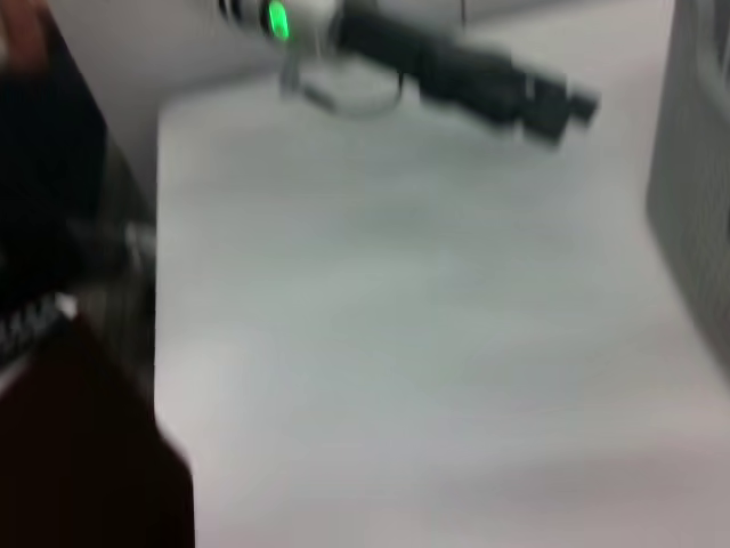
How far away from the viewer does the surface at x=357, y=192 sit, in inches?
23 inches
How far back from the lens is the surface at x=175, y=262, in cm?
55 centimeters
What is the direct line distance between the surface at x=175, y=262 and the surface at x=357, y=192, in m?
0.16 meters
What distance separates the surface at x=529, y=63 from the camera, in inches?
26 inches
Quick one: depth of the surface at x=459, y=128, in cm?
61 centimeters
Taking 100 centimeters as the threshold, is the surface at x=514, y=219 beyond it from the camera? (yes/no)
no
